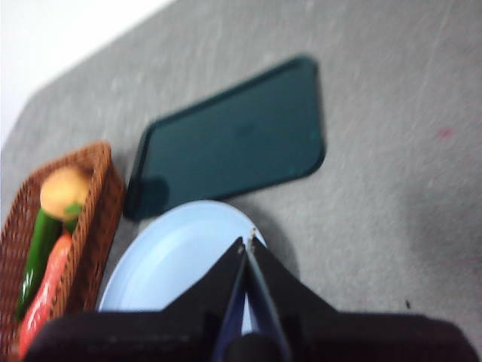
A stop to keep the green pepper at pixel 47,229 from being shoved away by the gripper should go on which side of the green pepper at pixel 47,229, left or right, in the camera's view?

Left.

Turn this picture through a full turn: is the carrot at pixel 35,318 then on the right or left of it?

Left.

